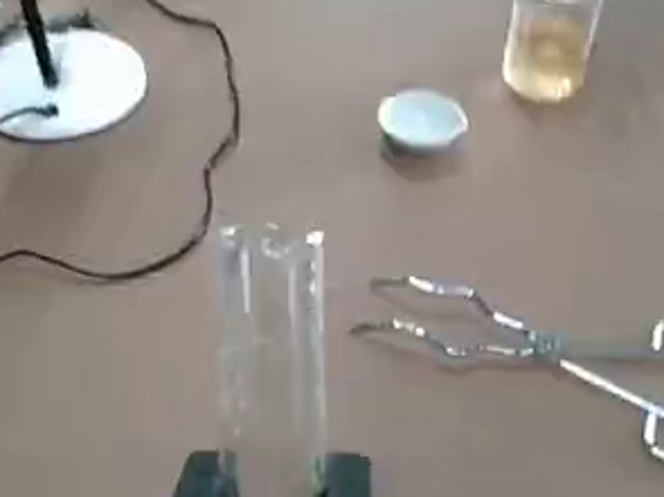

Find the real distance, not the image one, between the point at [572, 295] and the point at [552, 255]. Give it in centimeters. Around 3.8 cm, point to point.
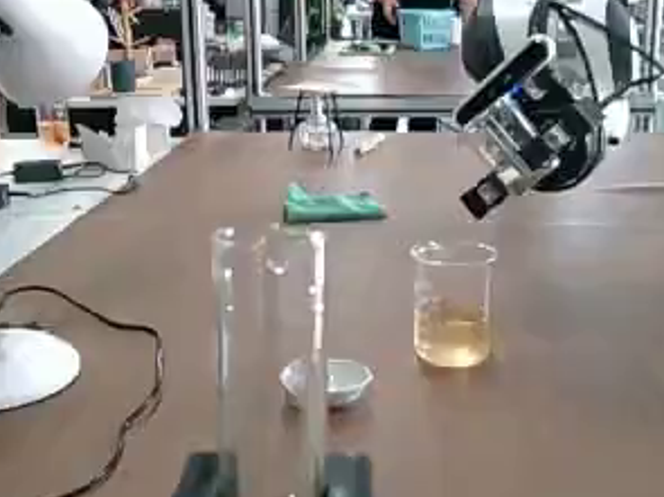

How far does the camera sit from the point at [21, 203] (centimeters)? Maybe 144.1 cm.
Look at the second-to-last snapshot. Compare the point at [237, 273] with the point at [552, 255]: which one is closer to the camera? It's the point at [237, 273].
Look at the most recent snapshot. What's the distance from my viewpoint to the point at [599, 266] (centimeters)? Around 103.8 cm.
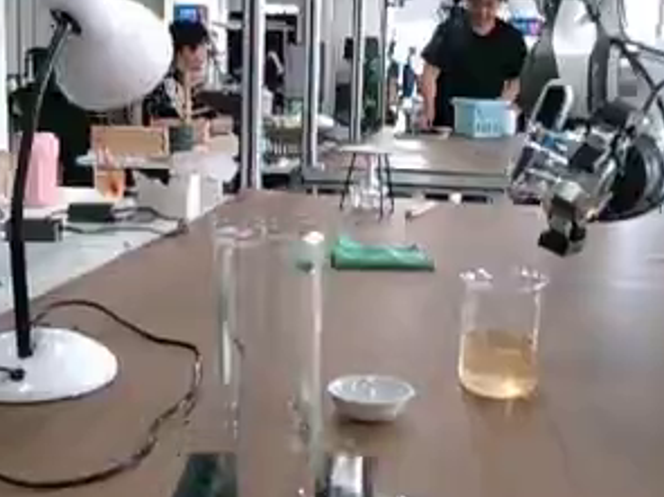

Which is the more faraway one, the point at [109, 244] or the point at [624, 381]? The point at [109, 244], by depth.
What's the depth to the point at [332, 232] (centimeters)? Its depth is about 152.0 cm.
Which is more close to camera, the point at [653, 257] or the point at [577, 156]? The point at [577, 156] is the nearer one.
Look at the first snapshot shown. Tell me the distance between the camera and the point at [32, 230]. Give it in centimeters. Depth: 60.6 cm.
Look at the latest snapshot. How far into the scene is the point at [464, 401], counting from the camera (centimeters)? It's about 74.3 cm away.
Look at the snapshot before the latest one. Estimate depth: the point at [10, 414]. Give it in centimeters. I'd say 70.9 cm.
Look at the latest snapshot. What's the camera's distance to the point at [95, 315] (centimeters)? I'd estimate 96.0 cm.
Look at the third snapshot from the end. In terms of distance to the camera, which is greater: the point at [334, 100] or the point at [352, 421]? The point at [334, 100] is the more distant one.
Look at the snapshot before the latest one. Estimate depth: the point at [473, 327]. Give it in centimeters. Close to 77.6 cm.
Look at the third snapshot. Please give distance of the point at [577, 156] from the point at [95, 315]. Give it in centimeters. Roughly 53.7 cm in a straight line.
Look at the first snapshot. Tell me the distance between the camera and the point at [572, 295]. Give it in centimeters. 58.0 cm from the camera.
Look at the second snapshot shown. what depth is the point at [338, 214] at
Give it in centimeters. It's about 127.2 cm away.
